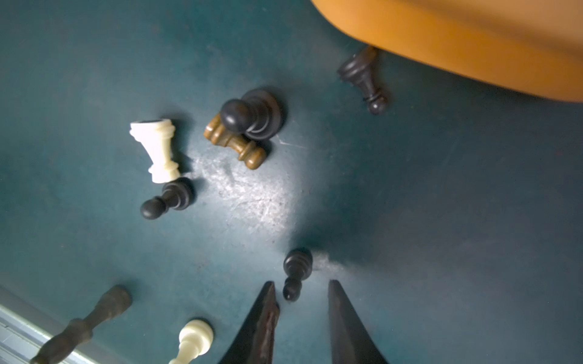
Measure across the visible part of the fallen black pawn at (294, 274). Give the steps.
True span: about 1.3 cm
Opposite edges: (286, 274), (310, 275)
Span in pixels = sqrt((310 - 286)^2 + (275 - 274)^2) = 24 px
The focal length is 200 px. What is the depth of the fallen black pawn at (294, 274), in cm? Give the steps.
Depth = focal length * true span / span in pixels = 200 * 1.3 / 24 = 10.8 cm
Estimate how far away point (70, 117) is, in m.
0.12
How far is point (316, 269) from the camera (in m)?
0.12
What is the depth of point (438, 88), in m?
0.09
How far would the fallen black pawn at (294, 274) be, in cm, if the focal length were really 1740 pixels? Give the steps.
Depth = focal length * true span / span in pixels = 1740 * 1.3 / 24 = 94.2 cm
